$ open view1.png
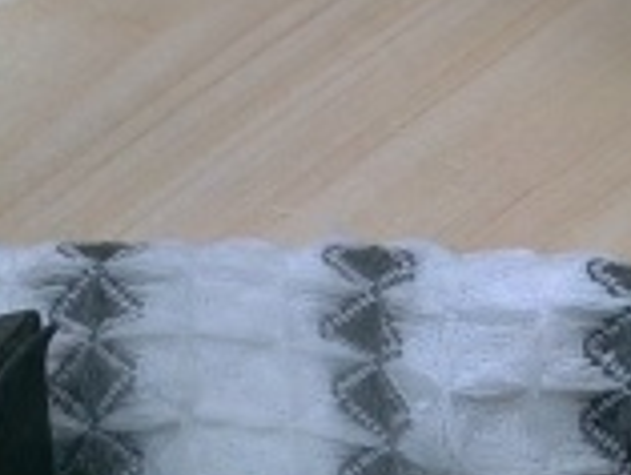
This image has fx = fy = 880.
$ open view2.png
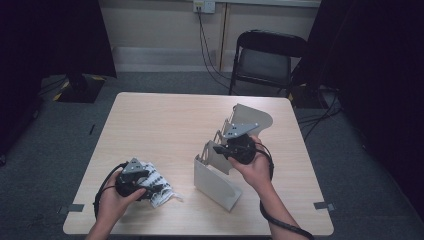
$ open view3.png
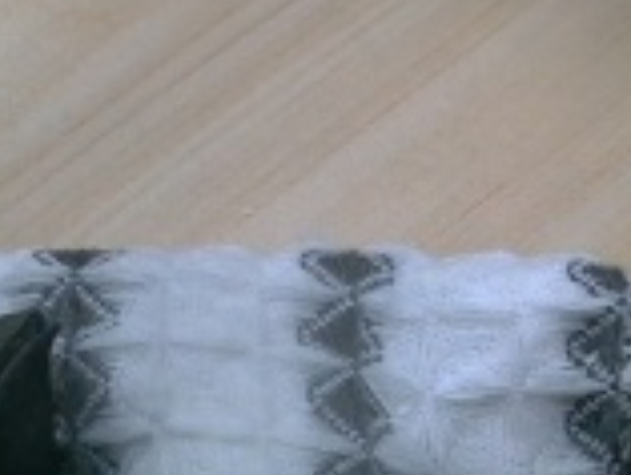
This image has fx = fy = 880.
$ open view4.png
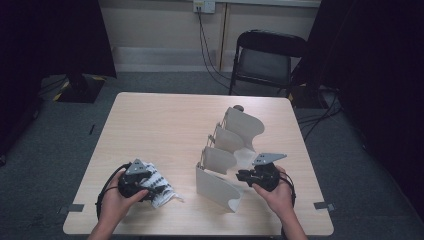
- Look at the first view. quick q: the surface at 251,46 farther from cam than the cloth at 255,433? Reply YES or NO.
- YES
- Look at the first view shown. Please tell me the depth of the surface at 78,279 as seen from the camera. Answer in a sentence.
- The depth is 118 mm.
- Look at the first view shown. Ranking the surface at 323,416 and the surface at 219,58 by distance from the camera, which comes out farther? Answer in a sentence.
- I think the surface at 219,58.
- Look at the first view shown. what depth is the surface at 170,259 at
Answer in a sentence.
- I'd estimate 124 mm.
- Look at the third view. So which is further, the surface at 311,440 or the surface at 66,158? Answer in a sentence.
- I think the surface at 66,158.
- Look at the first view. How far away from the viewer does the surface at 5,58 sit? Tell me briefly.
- Close to 166 mm.
